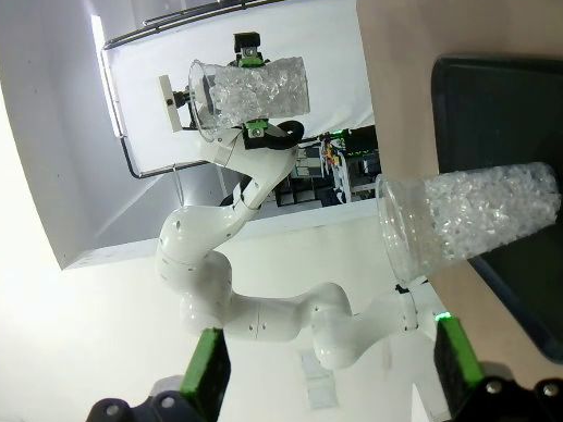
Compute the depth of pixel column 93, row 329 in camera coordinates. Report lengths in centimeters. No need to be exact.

Around 217 centimeters

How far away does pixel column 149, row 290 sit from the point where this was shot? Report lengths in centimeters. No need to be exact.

Around 208 centimeters

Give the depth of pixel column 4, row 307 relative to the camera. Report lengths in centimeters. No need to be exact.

Around 217 centimeters

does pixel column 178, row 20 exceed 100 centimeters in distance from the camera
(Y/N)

Y

